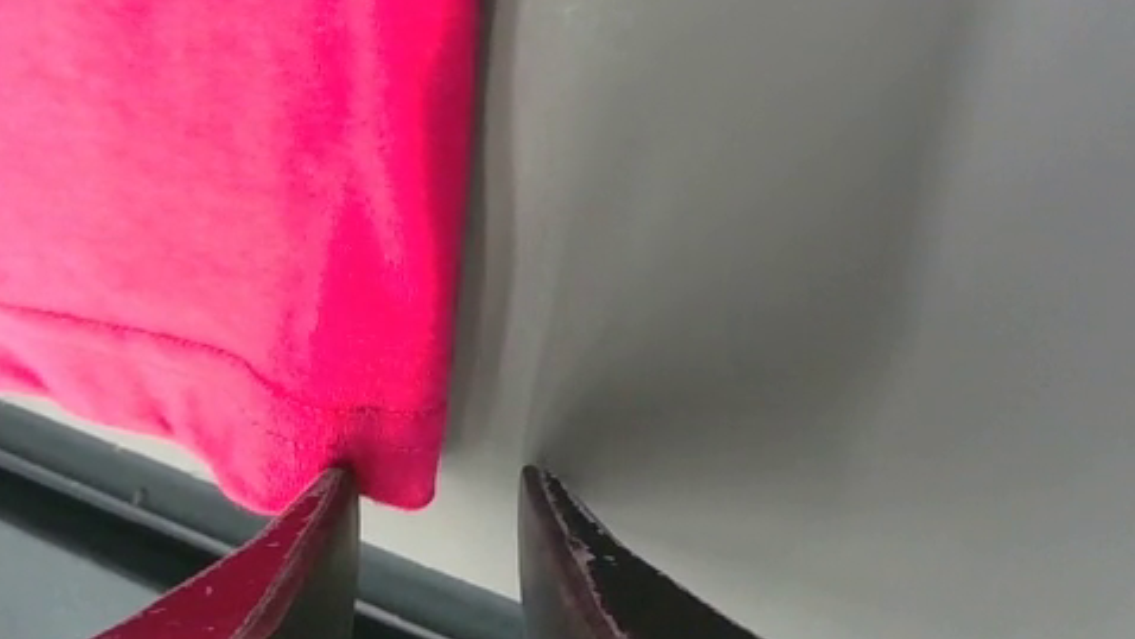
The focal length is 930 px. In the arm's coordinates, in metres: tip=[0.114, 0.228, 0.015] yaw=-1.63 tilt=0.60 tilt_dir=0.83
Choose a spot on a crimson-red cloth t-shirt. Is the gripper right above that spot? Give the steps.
Crimson-red cloth t-shirt: at (89, 65)
Spot straight below the gripper: (442, 477)
Offset right in the image ~ -0.062 m
Offset up in the image ~ 0.058 m
Image right, in the arm's axes = (cos(yaw), sin(yaw)) = (cos(-1.63), sin(-1.63)) = (-0.059, -0.998)
Image up, in the arm's axes = (-sin(yaw), cos(yaw)) = (0.998, -0.059)
Move = offset right * image right + offset up * image up = -0.062 * (-0.059, -0.998) + 0.058 * (0.998, -0.059) = (0.062, 0.058) m
Goal = tip + move = (0.114, 0.228) + (0.062, 0.058) = (0.176, 0.286) m
Length of the move = sqrt(0.062**2 + 0.058**2) = 0.085 m
Lined up (within 0.02 m)? 0.085 >= 0.02, so no
